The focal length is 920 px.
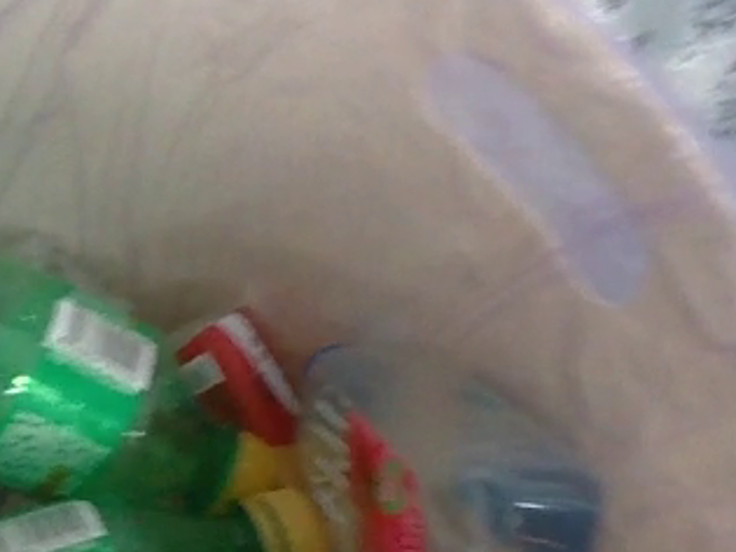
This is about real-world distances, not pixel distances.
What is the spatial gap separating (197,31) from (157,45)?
0.01m

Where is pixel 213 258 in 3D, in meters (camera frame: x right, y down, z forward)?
(-0.058, -0.007, 0.345)

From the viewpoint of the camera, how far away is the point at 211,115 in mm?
301

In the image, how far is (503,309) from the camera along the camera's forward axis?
285 millimetres

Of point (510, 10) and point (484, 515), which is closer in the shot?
point (484, 515)

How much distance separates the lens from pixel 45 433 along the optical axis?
0.811 ft

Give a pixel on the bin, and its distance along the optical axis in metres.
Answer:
[632, 387], 0.242 metres

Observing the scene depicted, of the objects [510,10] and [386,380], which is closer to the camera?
[510,10]

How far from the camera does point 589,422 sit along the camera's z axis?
256mm

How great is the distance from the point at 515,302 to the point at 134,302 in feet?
0.53

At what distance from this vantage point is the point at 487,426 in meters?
0.26

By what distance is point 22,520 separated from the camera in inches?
9.22

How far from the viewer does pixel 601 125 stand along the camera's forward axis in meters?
0.24

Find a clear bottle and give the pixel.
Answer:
(468, 550)

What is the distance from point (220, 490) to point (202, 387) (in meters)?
0.05

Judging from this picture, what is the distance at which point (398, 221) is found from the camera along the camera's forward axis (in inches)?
11.86

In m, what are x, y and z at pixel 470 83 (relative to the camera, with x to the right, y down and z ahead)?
(0.029, -0.055, 0.262)

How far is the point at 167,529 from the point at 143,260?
12.5 cm

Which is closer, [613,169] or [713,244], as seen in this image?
[713,244]
